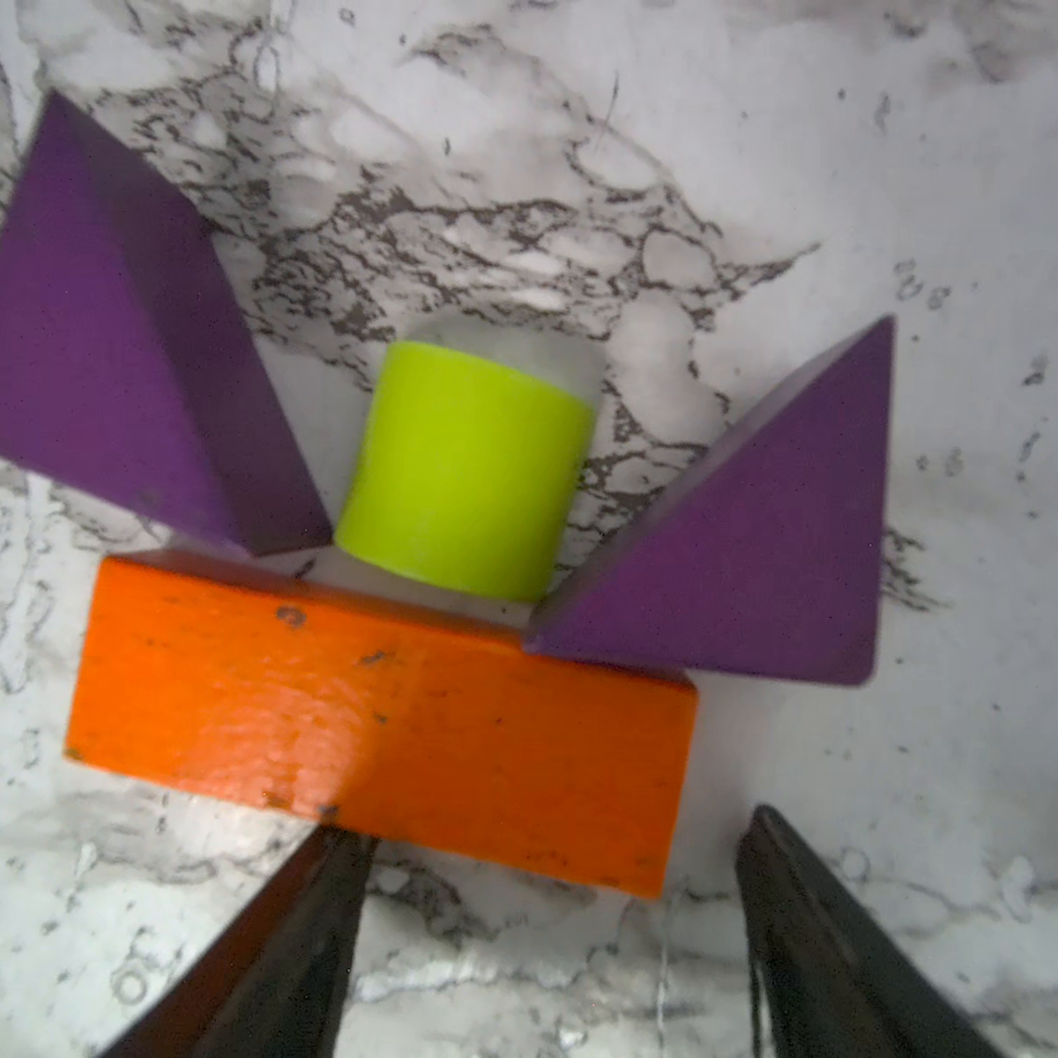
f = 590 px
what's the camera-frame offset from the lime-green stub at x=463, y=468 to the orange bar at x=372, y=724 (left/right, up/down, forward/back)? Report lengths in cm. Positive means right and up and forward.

[-1.3, -3.3, 0.1]

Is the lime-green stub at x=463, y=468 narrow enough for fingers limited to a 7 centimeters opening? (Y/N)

Y

